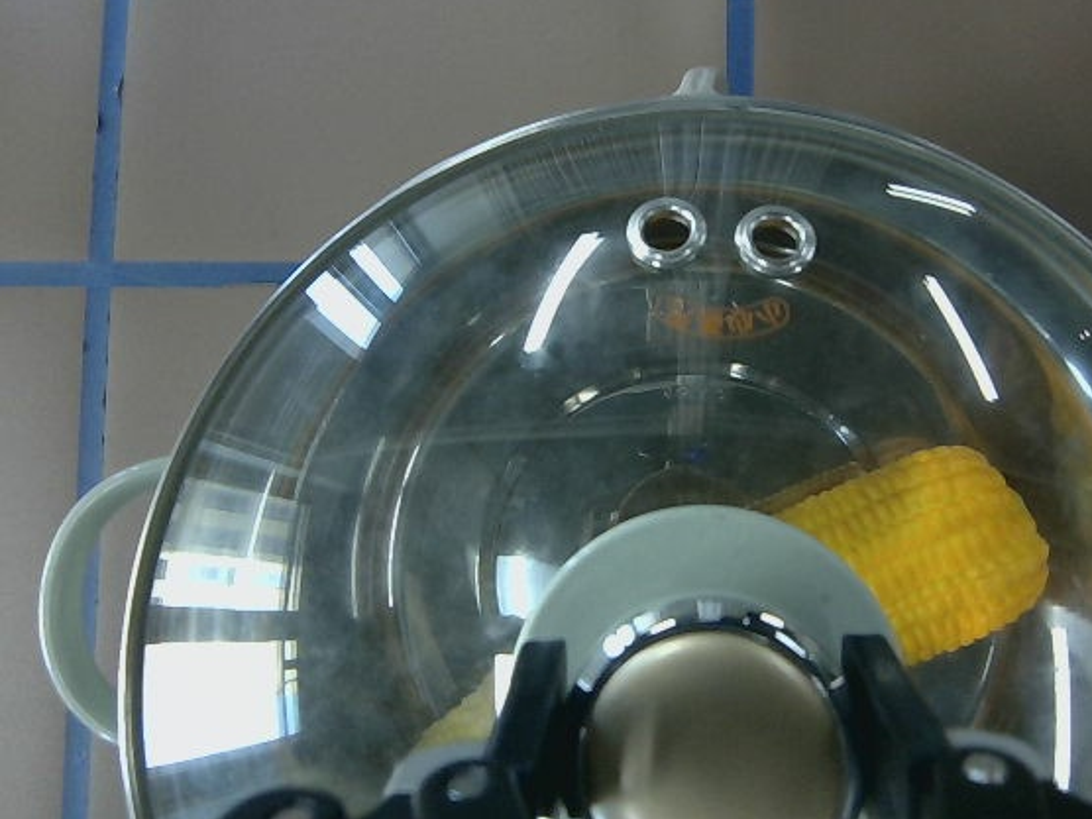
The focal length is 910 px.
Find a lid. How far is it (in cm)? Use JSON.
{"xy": [321, 605], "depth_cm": 23.4}
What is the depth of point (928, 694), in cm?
23.8
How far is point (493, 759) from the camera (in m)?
0.114
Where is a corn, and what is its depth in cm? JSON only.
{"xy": [935, 533], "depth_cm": 23.1}
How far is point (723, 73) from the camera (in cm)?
33.6
